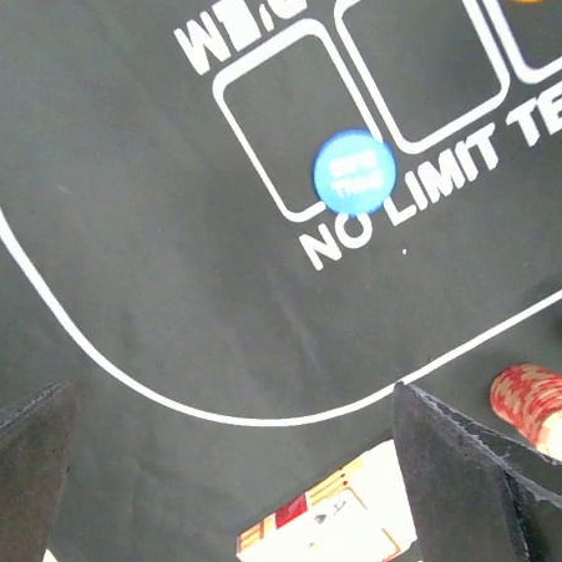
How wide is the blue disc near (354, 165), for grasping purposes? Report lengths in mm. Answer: 48
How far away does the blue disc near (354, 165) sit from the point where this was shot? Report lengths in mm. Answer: 313
